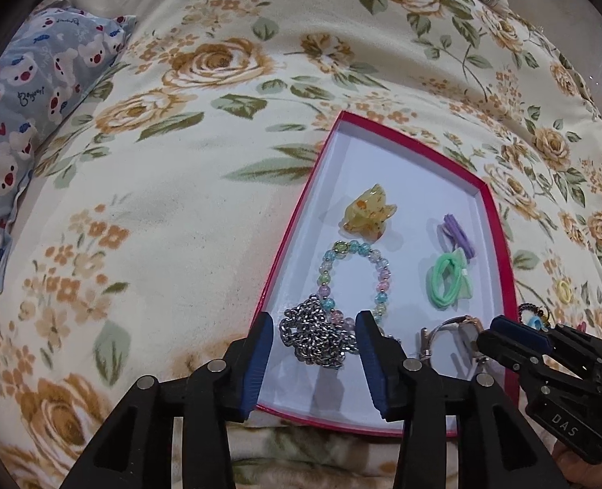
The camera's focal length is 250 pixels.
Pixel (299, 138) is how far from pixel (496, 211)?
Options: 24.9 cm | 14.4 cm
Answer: 24.9 cm
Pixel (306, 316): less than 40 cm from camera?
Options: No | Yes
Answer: Yes
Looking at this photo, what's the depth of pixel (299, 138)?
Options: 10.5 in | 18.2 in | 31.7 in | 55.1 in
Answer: 10.5 in
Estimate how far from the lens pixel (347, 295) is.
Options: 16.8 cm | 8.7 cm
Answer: 16.8 cm
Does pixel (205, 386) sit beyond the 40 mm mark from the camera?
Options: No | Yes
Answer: Yes
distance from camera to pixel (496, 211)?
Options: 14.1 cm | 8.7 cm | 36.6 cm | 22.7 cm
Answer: 22.7 cm
